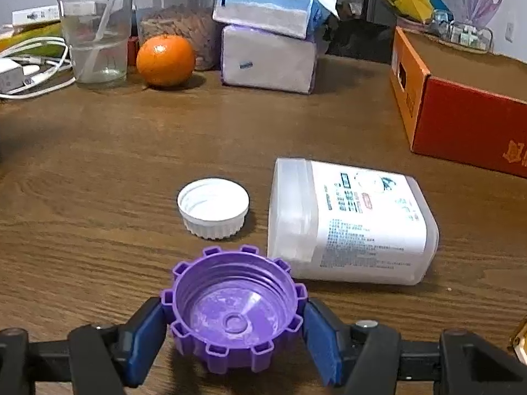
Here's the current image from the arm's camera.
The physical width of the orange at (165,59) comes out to 0.06 m.
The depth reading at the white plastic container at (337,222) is 0.19 m.
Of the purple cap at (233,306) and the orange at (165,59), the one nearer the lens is the purple cap.
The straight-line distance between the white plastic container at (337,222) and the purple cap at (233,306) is 0.06 m.
